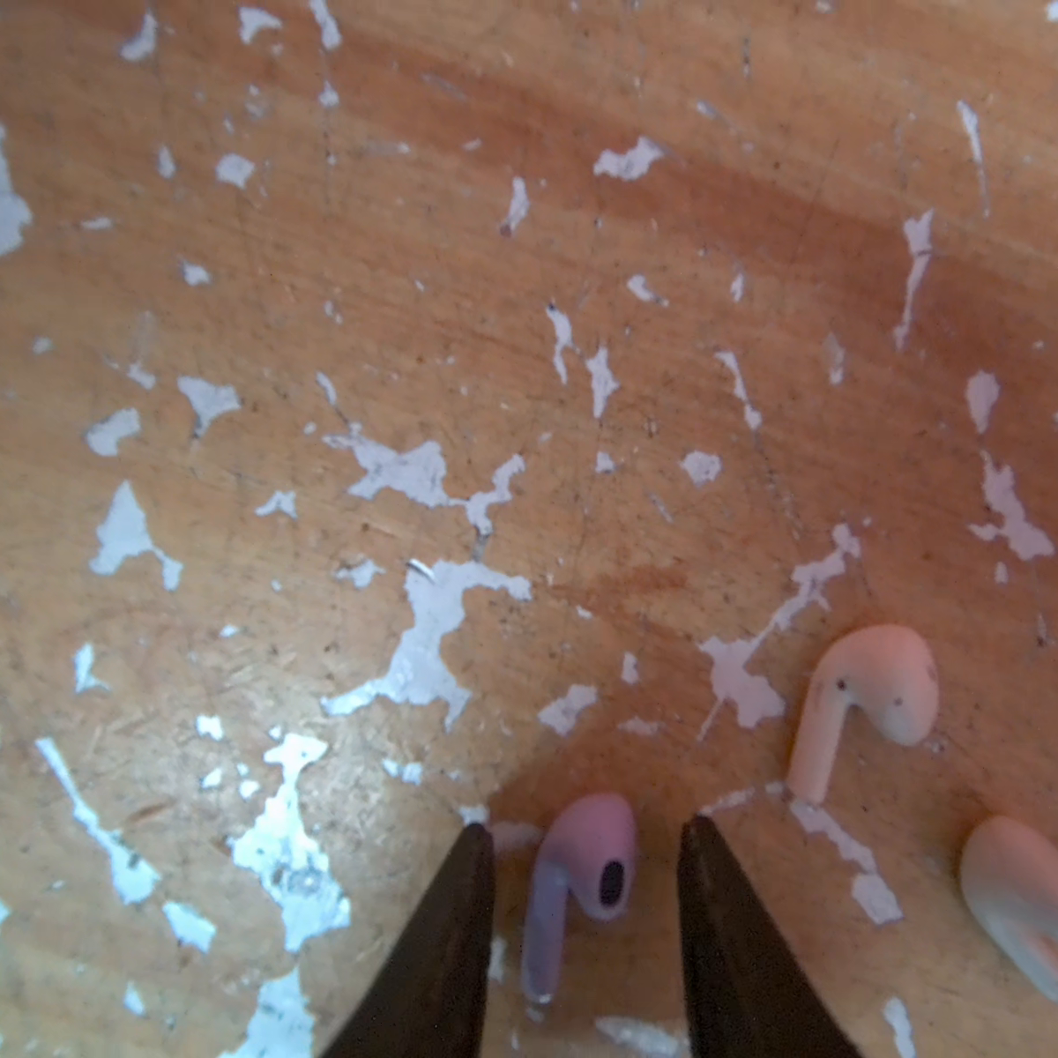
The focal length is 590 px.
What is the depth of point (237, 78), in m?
0.097
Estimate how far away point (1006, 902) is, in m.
0.095
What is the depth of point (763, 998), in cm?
6.1
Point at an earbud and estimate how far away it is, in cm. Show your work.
Position in the image: (877, 674)
Edges: (794, 743), (932, 657)
Size in the image = √((932 − 794)² + (743 − 657)²) = 163 px
True size ≈ 2.5 cm
Distance = focal length × true size ÷ size in the image = 590 × 2.5 ÷ 163 = 9.0 cm
